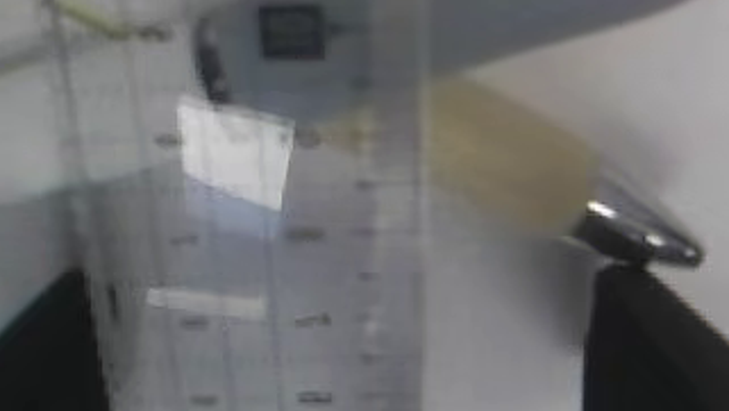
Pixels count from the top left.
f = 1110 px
<question>Find the offset of the ruler located at (253,289) from the fingertip point, expressed in the gripper frame. Reply in plain English.</question>
<answer>The ruler located at (253,289) is 0.9 cm to the left, 1.6 cm up and 1.4 cm back.</answer>
